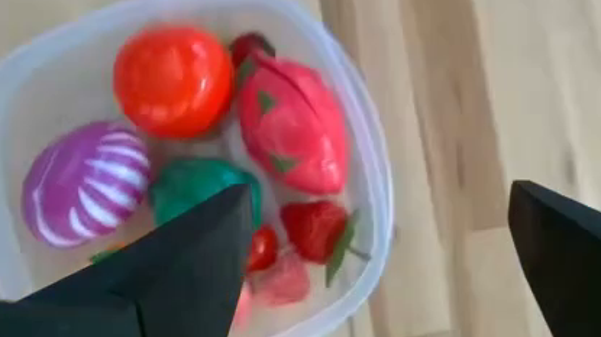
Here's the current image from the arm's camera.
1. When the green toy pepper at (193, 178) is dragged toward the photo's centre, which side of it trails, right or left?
left
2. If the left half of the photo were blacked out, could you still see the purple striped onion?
no
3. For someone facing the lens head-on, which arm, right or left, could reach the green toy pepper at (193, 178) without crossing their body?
right
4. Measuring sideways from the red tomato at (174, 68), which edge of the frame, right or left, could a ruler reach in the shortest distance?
left
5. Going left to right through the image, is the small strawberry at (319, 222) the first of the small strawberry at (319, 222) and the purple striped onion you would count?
no
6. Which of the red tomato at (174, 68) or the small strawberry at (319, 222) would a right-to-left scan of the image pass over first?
the small strawberry
